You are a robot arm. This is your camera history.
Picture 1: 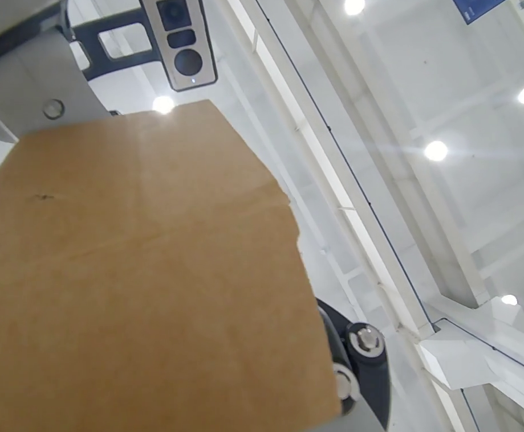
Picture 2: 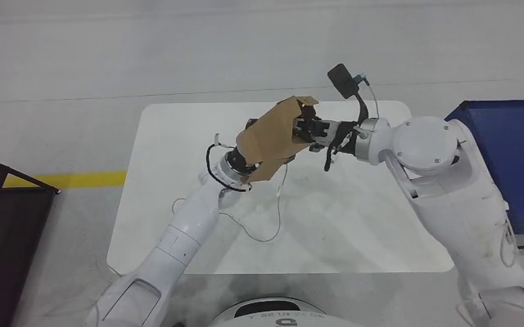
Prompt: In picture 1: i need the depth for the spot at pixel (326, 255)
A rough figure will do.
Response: Approximately 4.8 m.

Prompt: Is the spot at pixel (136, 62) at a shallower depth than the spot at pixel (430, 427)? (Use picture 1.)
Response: yes

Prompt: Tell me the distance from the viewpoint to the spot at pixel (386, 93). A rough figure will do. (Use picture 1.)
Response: The depth is 4.0 m.

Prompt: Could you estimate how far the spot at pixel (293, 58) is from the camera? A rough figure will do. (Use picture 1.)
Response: About 4.3 m from the camera.

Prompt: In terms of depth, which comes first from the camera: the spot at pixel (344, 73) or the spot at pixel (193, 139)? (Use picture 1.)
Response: The spot at pixel (193, 139) is nearer.

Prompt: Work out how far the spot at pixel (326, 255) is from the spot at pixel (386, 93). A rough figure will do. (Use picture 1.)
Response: approx 2.6 m

